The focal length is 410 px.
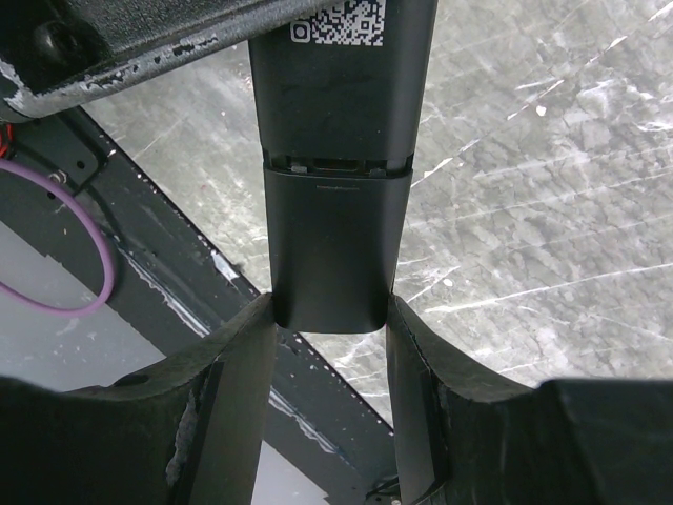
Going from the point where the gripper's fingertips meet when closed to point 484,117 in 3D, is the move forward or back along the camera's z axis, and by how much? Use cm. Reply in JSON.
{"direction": "forward", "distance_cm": 13.1}

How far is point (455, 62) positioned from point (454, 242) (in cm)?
12.9

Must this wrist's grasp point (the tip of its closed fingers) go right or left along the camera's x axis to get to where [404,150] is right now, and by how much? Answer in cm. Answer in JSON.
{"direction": "right", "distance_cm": 2.1}

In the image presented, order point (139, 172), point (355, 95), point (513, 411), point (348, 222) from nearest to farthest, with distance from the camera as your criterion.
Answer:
point (513, 411) → point (355, 95) → point (348, 222) → point (139, 172)

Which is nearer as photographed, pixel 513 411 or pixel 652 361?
pixel 513 411

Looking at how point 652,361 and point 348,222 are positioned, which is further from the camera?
point 652,361

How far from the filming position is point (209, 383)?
74 millimetres

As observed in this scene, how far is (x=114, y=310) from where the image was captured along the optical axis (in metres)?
0.372

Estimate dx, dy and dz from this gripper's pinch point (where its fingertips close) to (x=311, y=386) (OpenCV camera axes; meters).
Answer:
(-0.026, 0.112, 0.245)

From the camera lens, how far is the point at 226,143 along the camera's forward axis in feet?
0.992

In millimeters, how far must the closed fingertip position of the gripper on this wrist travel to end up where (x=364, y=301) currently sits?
19

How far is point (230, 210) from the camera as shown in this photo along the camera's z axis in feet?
1.067

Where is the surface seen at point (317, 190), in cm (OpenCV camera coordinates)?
(-0.7, -1.6, 11.1)

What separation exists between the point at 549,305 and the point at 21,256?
0.450 meters

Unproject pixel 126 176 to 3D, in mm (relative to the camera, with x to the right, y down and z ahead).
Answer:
(-169, -57, 319)

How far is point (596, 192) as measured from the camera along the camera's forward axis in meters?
0.296

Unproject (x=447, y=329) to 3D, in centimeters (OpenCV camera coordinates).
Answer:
(8.9, 6.9, 35.7)

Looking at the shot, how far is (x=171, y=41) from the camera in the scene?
0.071m

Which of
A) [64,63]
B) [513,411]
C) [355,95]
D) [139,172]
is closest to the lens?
[513,411]

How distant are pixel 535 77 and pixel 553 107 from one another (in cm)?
2.4

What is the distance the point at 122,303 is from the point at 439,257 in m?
0.279

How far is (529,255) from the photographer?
1.052 ft

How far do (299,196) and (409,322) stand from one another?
0.045m

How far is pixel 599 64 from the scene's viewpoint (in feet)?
0.856

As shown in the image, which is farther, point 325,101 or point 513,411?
point 325,101

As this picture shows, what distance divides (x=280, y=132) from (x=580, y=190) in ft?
0.888

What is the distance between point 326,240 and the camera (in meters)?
0.120
